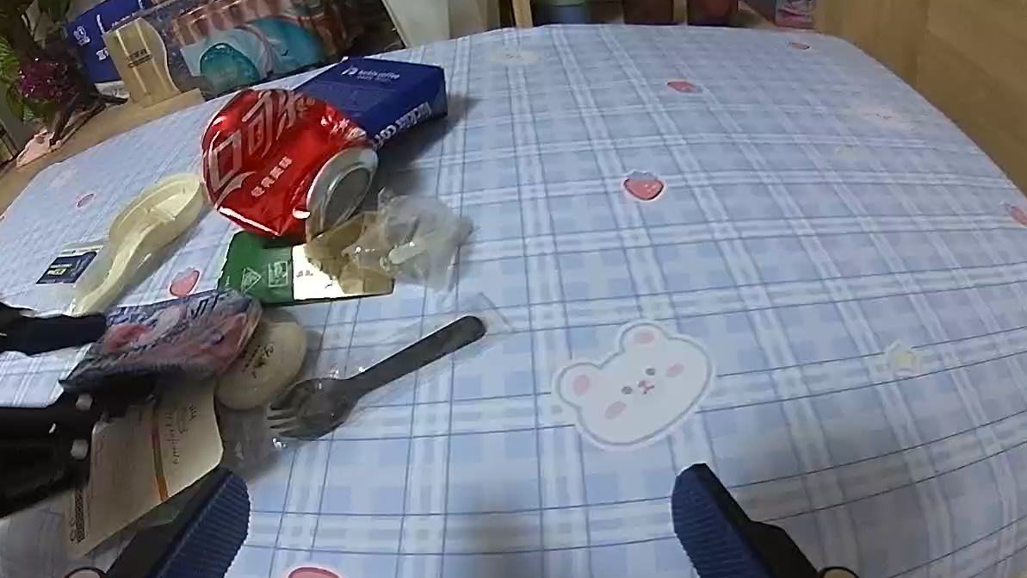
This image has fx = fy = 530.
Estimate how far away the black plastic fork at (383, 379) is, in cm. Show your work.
Physical size ≈ 9.7 cm
Edge pixels: (268, 426), (467, 346)
Apparent size = √((467 − 268)² + (426 − 346)²) = 214 px
Distance from the camera = focal length × physical size / apparent size = 530 × 9.7 / 214 = 24.0 cm
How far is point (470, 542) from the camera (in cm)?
18.0
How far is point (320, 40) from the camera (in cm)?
56.5
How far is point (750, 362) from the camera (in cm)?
20.6
